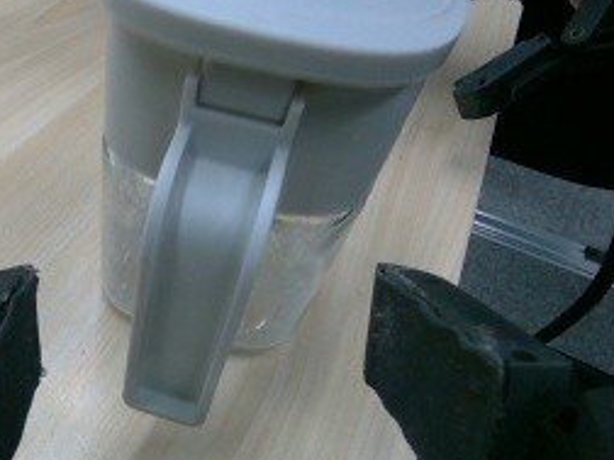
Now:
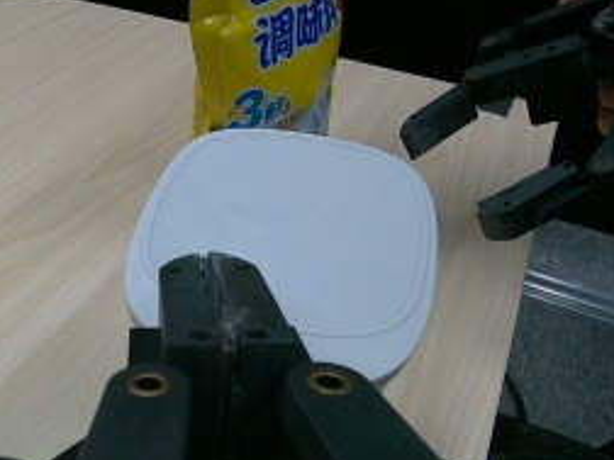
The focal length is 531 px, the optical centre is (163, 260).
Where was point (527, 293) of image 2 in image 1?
hidden
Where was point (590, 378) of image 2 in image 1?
[504, 302]
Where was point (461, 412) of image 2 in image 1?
[432, 254]
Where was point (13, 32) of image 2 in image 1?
out of view
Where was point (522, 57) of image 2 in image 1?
out of view
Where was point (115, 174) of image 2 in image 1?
[63, 21]
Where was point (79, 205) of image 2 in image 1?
[21, 48]
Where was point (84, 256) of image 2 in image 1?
[27, 97]
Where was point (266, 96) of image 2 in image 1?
out of view
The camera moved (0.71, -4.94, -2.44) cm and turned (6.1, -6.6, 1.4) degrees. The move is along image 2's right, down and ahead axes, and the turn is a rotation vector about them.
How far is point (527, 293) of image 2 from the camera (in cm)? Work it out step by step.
In image 1: hidden, so can't triangulate
Depth by eye ≈ 118.9 cm
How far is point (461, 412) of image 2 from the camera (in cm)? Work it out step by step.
In image 1: (432, 254)
Lens distortion: small
Without the rotation = (432, 254) rotated by (-6.1, 6.6, -1.4) degrees = (516, 304)
Parallax in y = 304 - 412 = -108 px
Pixels from centre = 304 - 260 = 44 px
Depth = (focal length · move down - pixels from centre · move ahead) / parallax = (531 · (-4.94) - 44 · (-2.44)) / (-108) = (-2623.14 - (-107.36)) / (-108) = -2515.78 / (-108) = 23.3 cm
